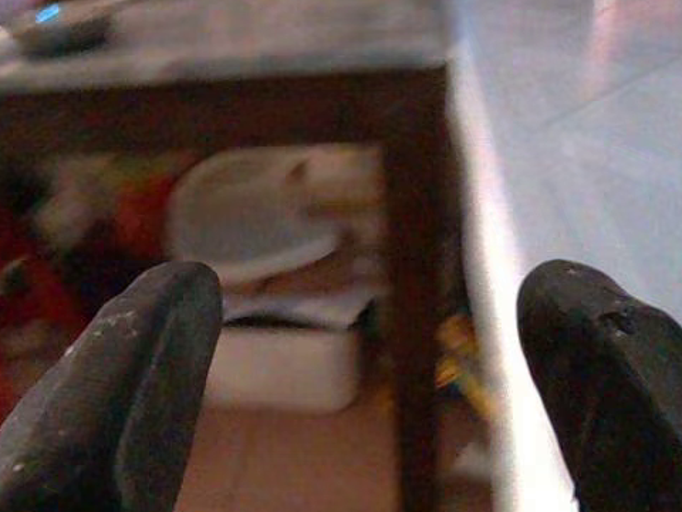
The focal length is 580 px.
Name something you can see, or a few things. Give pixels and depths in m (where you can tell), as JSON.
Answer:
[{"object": "white basin", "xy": [253, 225]}, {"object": "dark wooden bench", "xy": [162, 63], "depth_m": 0.497}]

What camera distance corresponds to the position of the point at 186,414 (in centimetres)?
8.4

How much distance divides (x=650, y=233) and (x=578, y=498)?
134 mm

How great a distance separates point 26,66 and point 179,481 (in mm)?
580

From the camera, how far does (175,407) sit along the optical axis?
0.078m

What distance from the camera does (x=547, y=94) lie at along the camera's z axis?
1.054 ft

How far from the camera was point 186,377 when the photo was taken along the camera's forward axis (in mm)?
83

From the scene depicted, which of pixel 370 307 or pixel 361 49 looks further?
pixel 370 307

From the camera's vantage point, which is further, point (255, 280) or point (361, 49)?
point (255, 280)

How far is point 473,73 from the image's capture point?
37.1 cm

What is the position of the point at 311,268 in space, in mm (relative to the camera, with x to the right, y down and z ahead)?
(-52, 21, 983)

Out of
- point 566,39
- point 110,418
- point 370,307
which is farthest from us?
point 370,307

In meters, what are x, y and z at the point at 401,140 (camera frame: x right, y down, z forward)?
(0.052, -0.102, 0.513)

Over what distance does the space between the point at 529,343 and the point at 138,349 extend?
65 millimetres

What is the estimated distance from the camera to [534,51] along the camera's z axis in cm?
40.1

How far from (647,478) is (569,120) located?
249 millimetres

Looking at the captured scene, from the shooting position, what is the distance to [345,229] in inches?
39.81

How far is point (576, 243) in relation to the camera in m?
0.189
